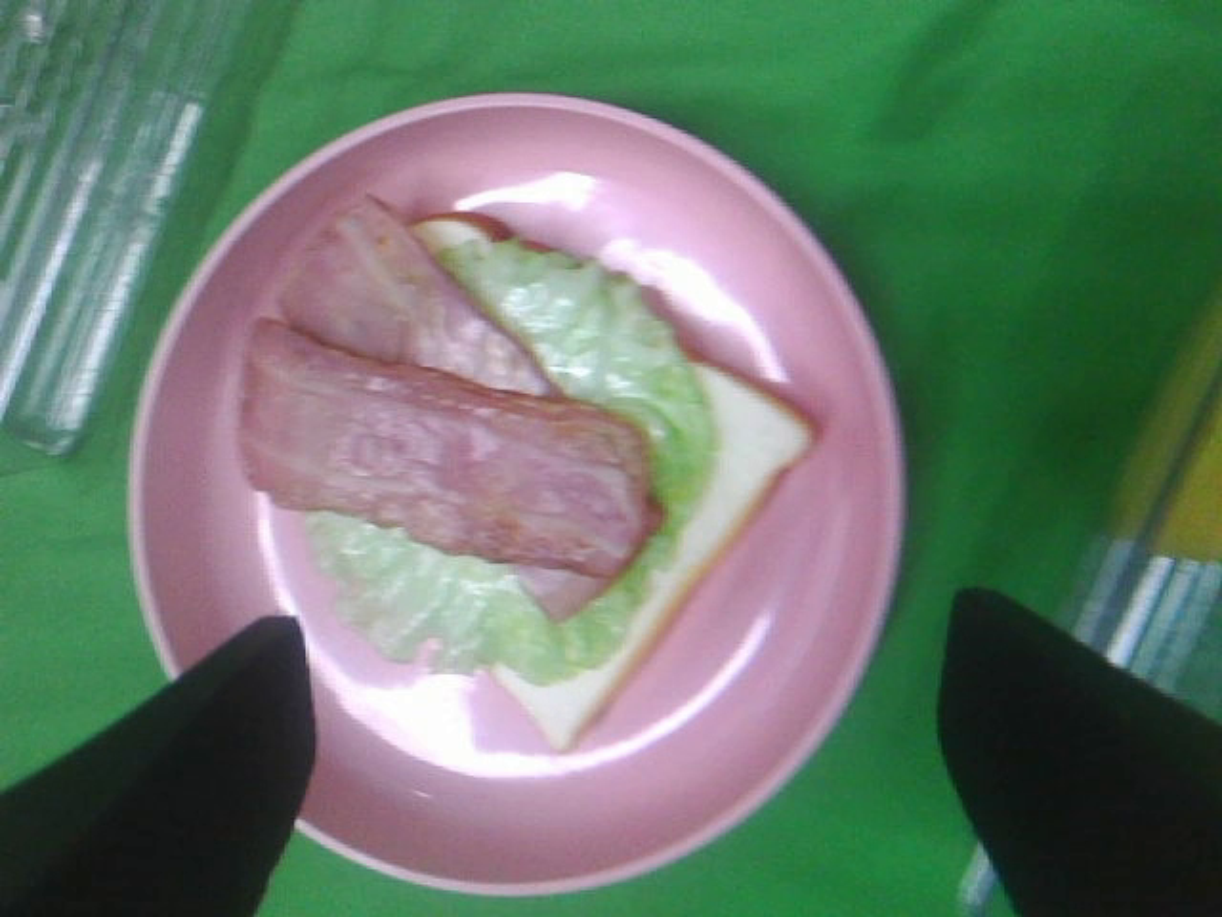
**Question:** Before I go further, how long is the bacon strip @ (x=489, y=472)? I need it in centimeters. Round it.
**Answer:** 12 cm

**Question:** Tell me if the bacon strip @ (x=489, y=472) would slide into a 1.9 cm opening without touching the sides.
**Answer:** no

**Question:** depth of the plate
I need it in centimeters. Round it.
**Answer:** 27 cm

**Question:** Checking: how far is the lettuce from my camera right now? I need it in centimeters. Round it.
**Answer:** 25 cm

